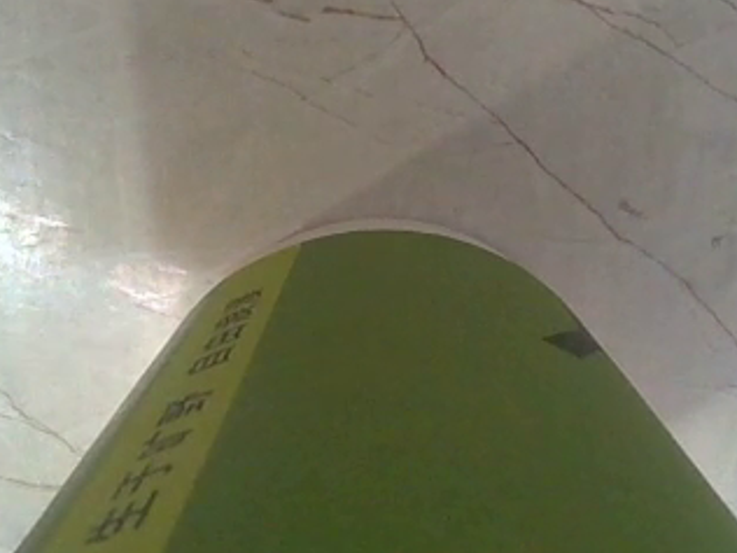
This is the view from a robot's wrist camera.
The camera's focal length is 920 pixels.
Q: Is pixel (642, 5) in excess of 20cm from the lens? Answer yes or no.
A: No
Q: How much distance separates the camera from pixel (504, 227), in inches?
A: It's 5.2in away.
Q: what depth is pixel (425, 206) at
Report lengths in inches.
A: The depth is 5.1in.
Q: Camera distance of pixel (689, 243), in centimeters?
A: About 13.3cm.
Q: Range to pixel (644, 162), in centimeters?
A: It's roughly 12.8cm from the lens.
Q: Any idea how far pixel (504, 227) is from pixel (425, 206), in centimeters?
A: About 1.2cm apart.
